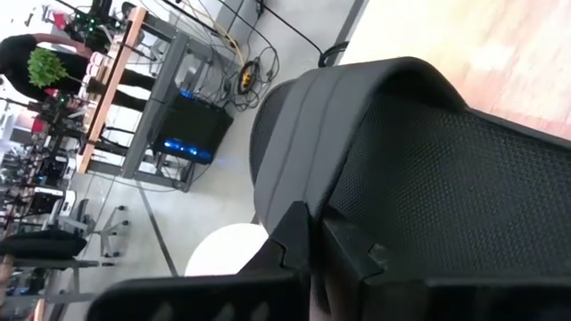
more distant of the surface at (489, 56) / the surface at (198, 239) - The surface at (198, 239).
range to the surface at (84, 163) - 1.99 m.
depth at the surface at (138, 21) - 1.92 m.
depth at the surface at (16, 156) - 3.65 m.
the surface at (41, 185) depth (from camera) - 3.93 m.
